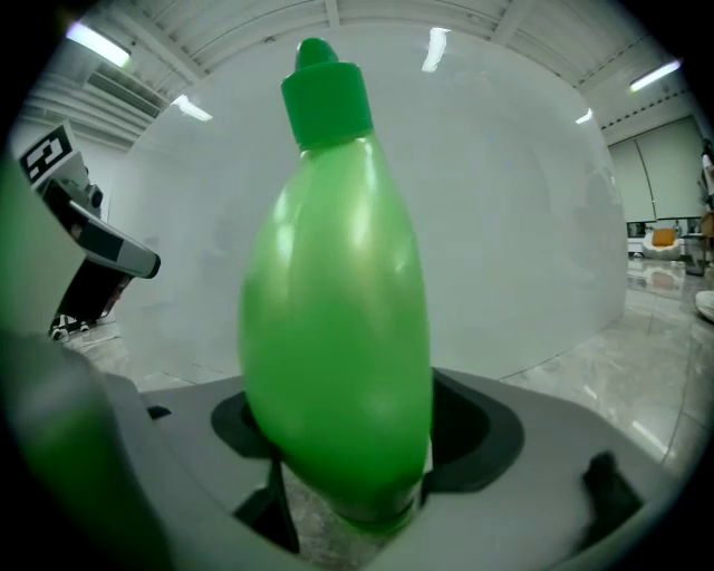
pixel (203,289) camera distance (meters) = 0.195
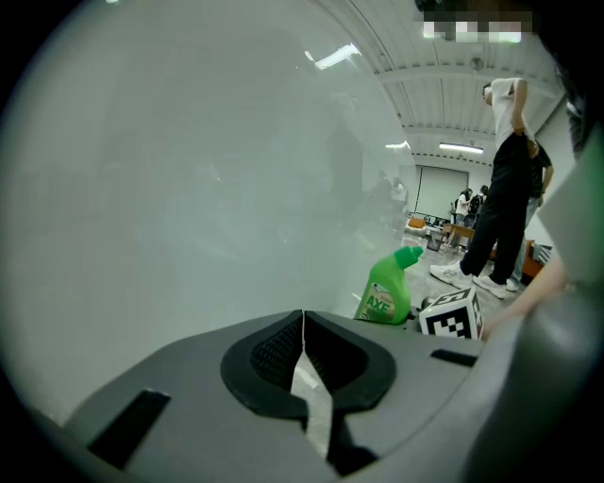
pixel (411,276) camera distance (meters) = 0.657
